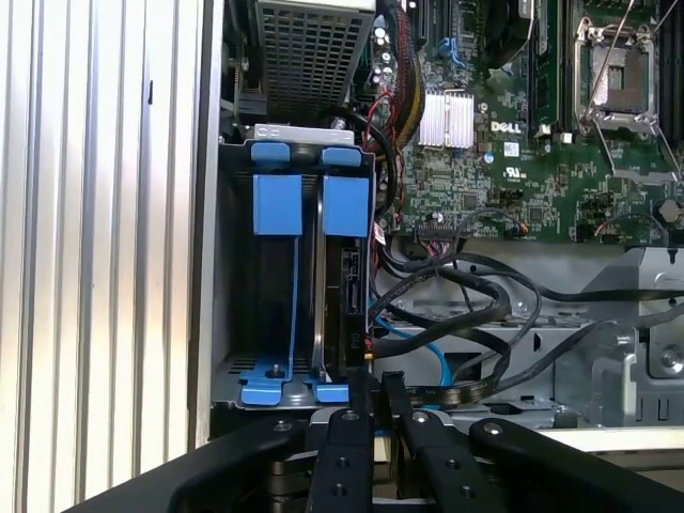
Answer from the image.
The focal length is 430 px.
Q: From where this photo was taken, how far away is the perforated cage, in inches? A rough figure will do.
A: 8
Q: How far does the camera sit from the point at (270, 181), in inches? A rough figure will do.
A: 7
